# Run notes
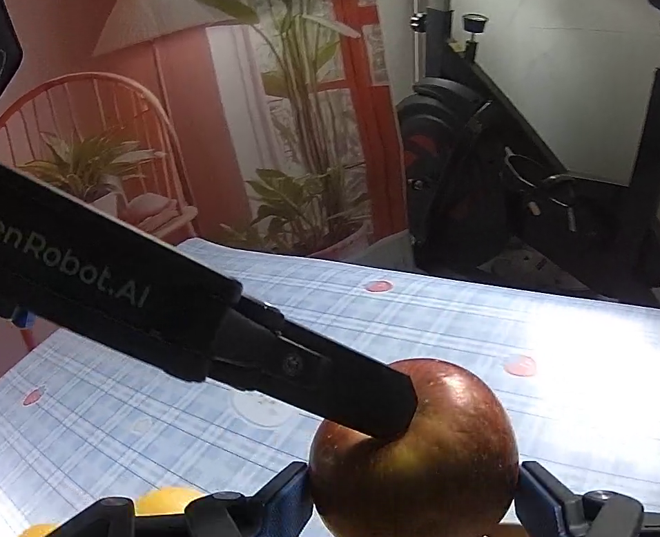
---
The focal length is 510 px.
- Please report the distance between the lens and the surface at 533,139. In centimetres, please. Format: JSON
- {"answer_cm": 93.6}
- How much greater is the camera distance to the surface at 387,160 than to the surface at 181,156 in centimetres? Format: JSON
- {"answer_cm": 21.9}
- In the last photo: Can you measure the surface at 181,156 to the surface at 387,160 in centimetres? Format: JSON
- {"answer_cm": 46.0}
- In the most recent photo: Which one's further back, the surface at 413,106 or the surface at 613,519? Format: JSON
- {"answer": "surface at 413,106"}
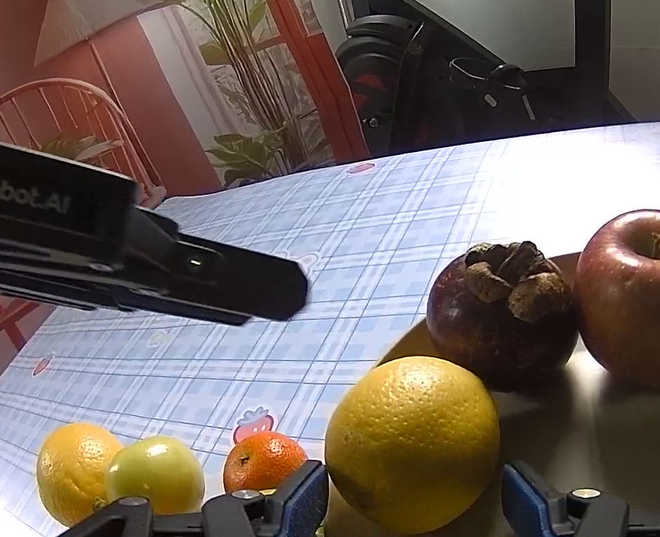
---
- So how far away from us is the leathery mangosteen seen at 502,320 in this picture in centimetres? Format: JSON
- {"answer_cm": 16.4}
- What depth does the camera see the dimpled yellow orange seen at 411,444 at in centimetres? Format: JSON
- {"answer_cm": 11.8}
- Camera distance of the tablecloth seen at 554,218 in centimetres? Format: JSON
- {"answer_cm": 29.2}
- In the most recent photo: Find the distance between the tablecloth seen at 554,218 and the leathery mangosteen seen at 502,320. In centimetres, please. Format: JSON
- {"answer_cm": 15.6}
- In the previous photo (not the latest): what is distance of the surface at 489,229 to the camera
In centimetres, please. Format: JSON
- {"answer_cm": 107.6}
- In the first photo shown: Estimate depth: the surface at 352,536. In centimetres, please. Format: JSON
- {"answer_cm": 11.2}
